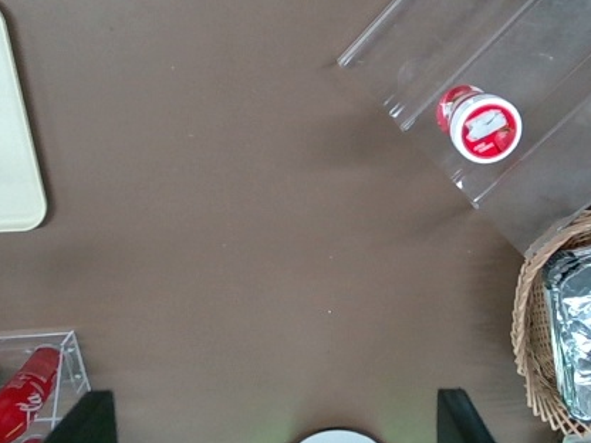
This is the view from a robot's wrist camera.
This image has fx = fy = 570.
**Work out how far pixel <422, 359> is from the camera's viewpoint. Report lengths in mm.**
723 millimeters

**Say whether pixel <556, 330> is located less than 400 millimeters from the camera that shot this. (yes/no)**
no

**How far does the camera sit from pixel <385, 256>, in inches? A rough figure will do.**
26 inches

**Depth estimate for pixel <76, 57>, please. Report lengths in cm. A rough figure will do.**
59 centimeters

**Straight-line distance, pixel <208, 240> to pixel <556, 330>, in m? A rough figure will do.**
0.40 meters

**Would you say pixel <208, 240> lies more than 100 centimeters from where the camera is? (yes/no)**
no

